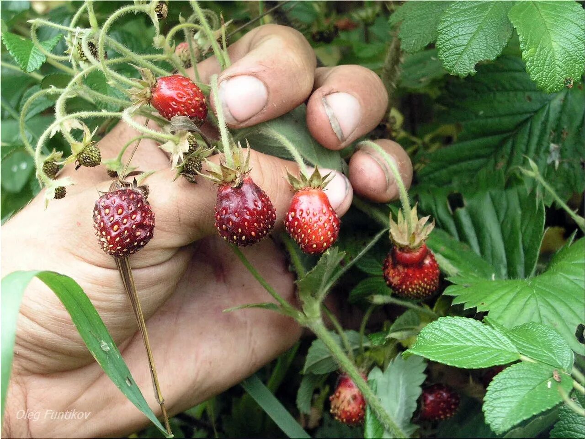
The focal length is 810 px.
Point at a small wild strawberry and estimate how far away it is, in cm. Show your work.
Pixel: (241, 204)
Opposite edges: (235, 148), (252, 243)
Size in the image = √((252 − 235)² + (243 − 148)²) = 97 px
Actual size ≈ 2.7 cm
Depth = focal length × actual size / size in the image = 810 × 2.7 / 97 = 22.5 cm
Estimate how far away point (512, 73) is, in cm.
30.6
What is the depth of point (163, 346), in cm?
29.9
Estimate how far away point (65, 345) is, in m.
0.26
